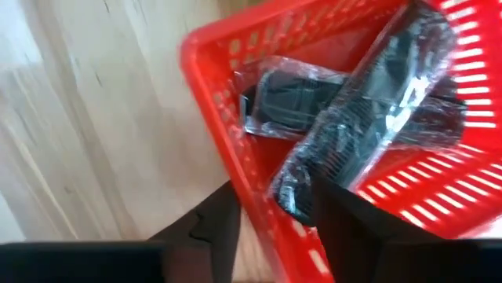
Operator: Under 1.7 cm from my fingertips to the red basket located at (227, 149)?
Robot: no
